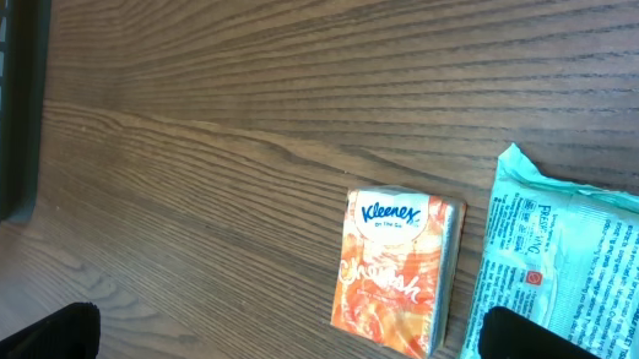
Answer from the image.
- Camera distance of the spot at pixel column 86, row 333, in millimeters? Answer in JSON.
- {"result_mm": 87}
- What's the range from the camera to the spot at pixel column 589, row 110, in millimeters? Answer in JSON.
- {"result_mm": 170}
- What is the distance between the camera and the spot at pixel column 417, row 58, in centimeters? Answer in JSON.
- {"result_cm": 20.8}
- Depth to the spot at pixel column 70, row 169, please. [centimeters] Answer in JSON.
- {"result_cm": 40.6}
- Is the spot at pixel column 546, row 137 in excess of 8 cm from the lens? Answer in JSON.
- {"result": true}
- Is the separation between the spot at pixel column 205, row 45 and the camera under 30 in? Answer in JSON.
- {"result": true}
